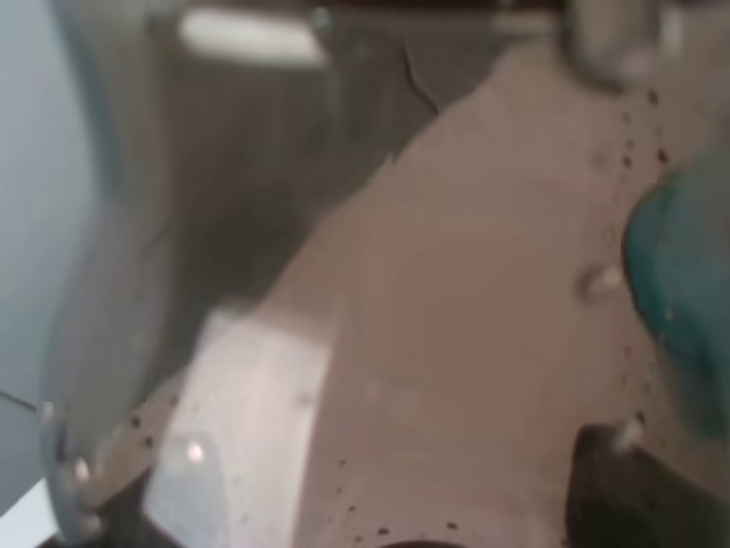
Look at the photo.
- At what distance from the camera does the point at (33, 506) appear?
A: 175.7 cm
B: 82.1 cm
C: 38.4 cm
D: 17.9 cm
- C
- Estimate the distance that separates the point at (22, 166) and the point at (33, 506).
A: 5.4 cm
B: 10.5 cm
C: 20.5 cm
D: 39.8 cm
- C
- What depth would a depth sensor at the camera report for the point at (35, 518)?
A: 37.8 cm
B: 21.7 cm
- A
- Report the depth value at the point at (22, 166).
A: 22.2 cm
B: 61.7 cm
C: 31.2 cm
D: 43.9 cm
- D
